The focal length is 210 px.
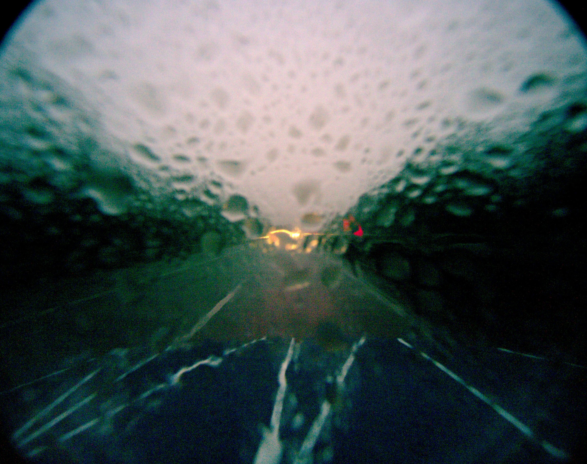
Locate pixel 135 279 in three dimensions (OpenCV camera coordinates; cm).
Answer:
(-646, 184, 839)

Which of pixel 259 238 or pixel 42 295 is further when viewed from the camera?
pixel 259 238

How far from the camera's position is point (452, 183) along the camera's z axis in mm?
40105

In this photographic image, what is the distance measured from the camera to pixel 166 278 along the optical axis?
28.0ft

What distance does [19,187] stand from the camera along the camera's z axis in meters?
35.7

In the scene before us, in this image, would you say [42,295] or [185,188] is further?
[185,188]

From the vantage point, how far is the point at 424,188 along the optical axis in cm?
5484

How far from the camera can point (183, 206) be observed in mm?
74998

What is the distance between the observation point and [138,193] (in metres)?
54.3

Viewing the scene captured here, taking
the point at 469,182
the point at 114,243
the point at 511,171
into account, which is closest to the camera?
the point at 114,243

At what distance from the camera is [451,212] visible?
137 ft

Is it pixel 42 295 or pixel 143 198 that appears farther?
pixel 143 198

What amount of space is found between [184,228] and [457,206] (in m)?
53.1

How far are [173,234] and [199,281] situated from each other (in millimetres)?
34464

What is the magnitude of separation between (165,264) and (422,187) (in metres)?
60.3

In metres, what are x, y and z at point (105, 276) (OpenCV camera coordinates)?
(-8.68, 1.93, 9.45)

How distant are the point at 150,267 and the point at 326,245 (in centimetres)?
1422

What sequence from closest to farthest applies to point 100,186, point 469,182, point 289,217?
point 289,217 < point 100,186 < point 469,182

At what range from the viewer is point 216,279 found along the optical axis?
8075 millimetres

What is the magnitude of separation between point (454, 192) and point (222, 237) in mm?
47474

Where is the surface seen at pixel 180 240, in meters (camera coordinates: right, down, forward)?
(-20.76, 1.20, 37.42)

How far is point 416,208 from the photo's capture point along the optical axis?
199ft

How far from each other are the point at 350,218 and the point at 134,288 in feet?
245
